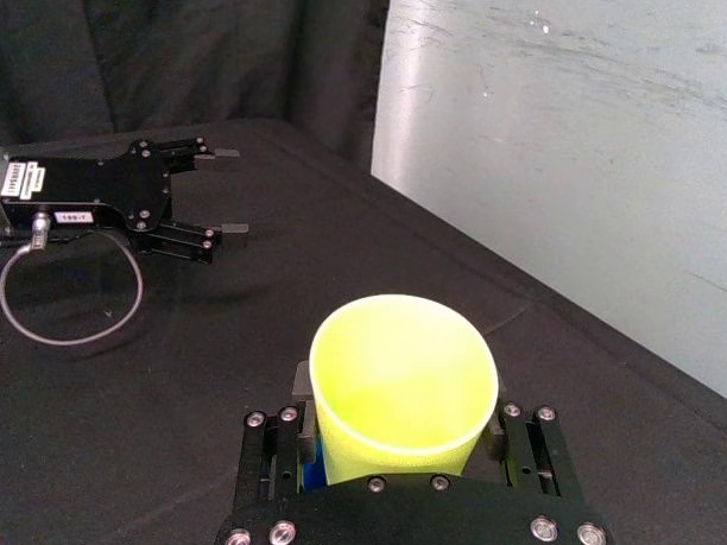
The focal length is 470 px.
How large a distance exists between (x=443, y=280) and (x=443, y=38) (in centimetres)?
56.2

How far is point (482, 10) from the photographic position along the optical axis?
736 millimetres

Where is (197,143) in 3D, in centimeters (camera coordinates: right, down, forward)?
(-12.8, -10.0, 36.1)

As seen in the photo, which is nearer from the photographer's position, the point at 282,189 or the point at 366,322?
the point at 366,322

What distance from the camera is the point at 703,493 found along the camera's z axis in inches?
11.10

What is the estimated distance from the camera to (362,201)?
22.58 inches

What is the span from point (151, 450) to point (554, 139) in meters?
0.66

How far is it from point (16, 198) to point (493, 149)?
0.69 meters

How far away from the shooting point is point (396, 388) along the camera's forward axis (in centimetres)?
19.0

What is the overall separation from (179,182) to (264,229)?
0.519ft

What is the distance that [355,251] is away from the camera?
1.575ft

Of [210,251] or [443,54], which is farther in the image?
[443,54]

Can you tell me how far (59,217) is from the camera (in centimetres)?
30.0

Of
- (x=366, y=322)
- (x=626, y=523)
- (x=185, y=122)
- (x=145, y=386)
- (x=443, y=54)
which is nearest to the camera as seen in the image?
(x=366, y=322)

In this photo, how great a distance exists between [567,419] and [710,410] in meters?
0.12

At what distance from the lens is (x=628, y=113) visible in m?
0.60

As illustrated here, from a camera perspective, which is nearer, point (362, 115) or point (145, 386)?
point (145, 386)

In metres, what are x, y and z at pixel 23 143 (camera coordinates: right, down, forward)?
(-0.464, -0.177, 0.638)

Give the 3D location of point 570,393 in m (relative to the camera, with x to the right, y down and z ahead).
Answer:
(0.153, 0.089, 0.341)

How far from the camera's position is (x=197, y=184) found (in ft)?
1.89

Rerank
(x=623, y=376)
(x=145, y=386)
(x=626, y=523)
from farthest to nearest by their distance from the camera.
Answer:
(x=623, y=376) → (x=145, y=386) → (x=626, y=523)

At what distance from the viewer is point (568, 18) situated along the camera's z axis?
2.067 ft

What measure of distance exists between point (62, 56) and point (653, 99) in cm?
75.0
